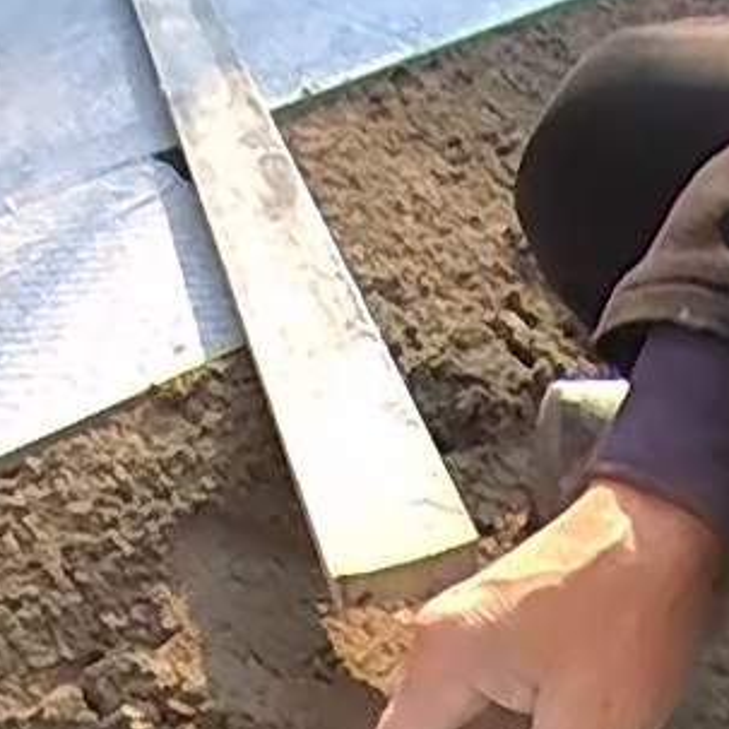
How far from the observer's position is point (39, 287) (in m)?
0.958

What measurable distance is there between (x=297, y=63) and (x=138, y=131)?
0.176 meters

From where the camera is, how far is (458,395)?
0.834 m

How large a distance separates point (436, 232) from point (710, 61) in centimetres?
40.3

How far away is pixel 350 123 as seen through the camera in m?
1.153

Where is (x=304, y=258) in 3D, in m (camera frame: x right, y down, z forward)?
(-0.039, -0.069, 0.893)

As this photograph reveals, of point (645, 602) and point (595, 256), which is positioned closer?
point (645, 602)

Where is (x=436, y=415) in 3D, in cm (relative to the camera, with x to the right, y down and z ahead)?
(4.4, 3.1, 82.8)

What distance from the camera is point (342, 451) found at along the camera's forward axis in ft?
2.358

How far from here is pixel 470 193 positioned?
3.399 feet

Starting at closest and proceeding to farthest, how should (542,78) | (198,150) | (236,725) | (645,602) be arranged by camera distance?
1. (645,602)
2. (236,725)
3. (198,150)
4. (542,78)

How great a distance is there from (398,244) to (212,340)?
161 millimetres

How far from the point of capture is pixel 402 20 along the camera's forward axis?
4.353 ft

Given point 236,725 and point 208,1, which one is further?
point 208,1

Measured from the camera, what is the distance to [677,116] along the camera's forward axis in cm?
58.7

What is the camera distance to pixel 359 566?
64.3 centimetres

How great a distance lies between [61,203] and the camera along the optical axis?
3.506 ft

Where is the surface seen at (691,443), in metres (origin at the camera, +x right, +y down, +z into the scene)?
(0.102, 0.025, 0.424)

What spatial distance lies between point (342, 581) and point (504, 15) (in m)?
0.819

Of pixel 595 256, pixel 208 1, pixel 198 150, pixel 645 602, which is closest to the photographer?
pixel 645 602

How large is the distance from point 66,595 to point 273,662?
0.118 meters

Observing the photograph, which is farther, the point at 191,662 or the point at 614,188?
the point at 191,662

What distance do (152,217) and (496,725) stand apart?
65.6 cm
